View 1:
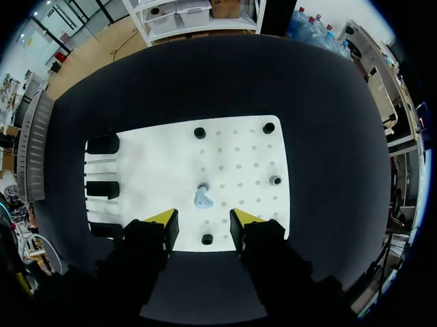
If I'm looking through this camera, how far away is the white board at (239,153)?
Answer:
0.158 m from the camera.
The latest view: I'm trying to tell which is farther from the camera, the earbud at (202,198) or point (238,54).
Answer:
Point (238,54), it's more distant.
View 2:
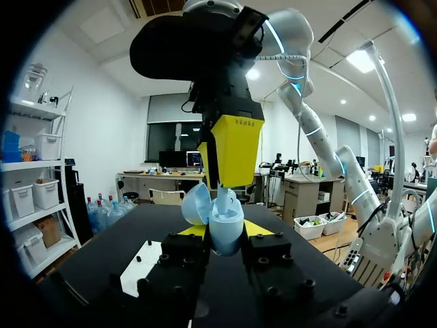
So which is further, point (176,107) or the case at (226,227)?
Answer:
Point (176,107) lies farther out.
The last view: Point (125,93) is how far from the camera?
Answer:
Around 2.132 m.
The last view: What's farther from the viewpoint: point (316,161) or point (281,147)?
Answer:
Point (281,147).
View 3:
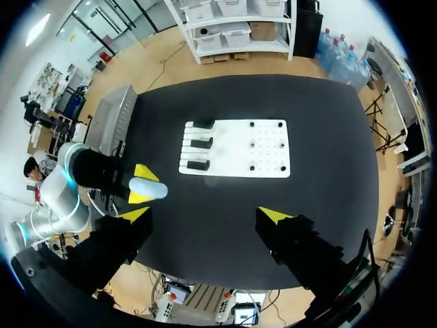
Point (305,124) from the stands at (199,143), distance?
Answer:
Roughly 0.309 m.
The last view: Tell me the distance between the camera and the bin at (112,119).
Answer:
The bin at (112,119) sits about 0.572 m away.
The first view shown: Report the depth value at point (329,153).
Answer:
Looks like 0.154 m.
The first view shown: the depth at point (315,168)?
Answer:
That's 0.154 m.
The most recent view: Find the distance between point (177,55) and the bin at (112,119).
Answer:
That's roughly 1.793 m.
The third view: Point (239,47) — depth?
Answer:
That's 1.242 m.
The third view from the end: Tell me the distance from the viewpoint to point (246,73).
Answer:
0.178 m.
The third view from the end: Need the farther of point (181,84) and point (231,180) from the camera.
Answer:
Point (181,84).
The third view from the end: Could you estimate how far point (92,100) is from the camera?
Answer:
Looks like 0.198 m.
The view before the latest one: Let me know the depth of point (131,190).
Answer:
Around 2.596 m.
